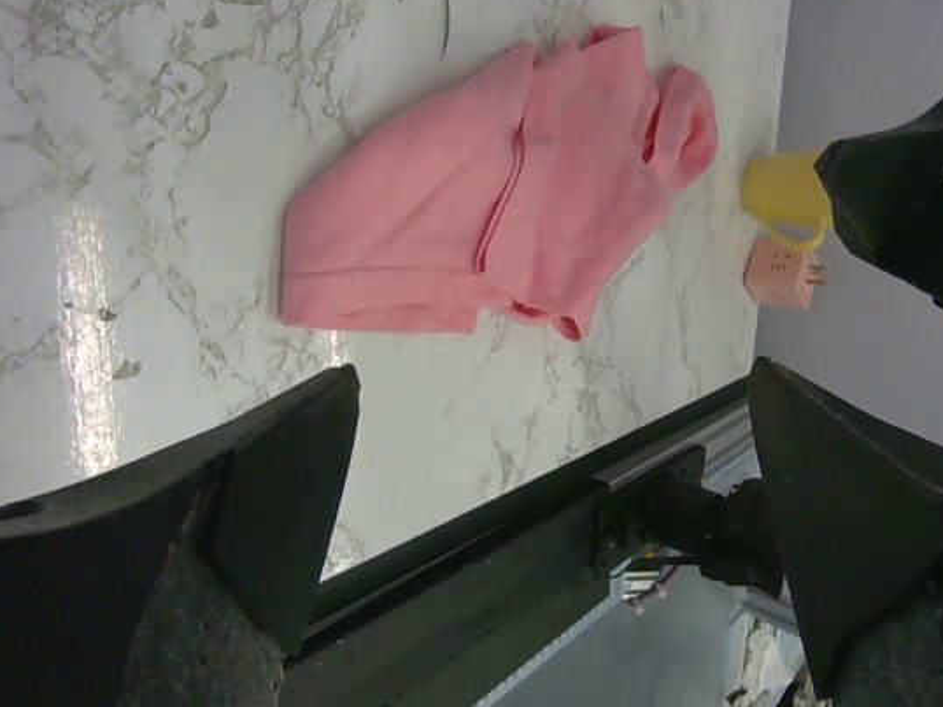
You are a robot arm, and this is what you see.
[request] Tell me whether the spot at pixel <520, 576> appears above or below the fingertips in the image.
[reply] below
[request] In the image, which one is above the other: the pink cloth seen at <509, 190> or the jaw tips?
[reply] the pink cloth seen at <509, 190>
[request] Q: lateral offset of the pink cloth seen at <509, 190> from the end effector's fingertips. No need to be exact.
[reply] left by 26 mm
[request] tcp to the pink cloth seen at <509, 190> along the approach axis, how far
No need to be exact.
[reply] 217 mm
